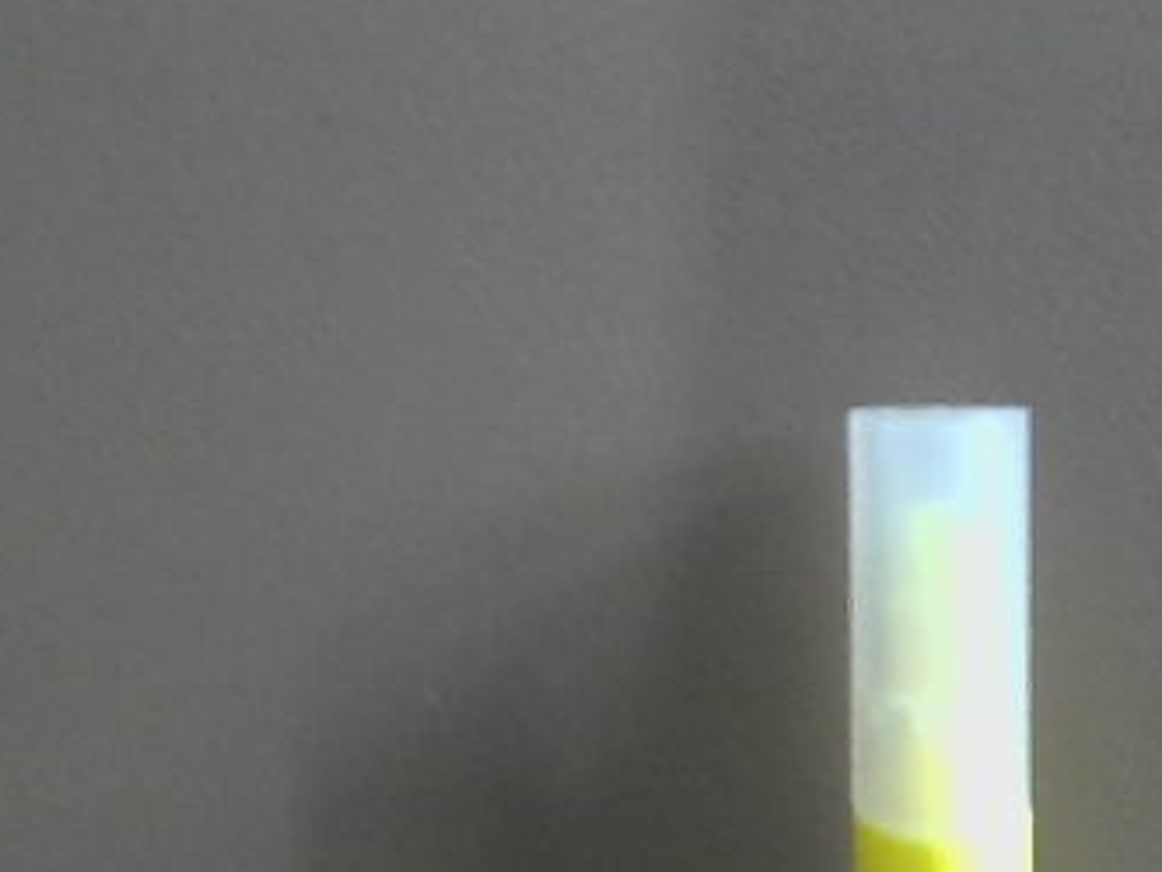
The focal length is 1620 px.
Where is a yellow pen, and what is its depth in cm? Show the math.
Position in the image: (939, 474)
Edge pixels: (855, 853), (1030, 851)
Size in pixels = sqrt((1030 - 855)^2 + (853 - 851)^2) = 175 px
True size ≈ 1.3 cm
Distance = focal length * true size / size in pixels = 1620 * 1.3 / 175 = 12.0 cm
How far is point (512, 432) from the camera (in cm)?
15.0
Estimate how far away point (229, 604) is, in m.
0.151
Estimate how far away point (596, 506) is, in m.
0.150
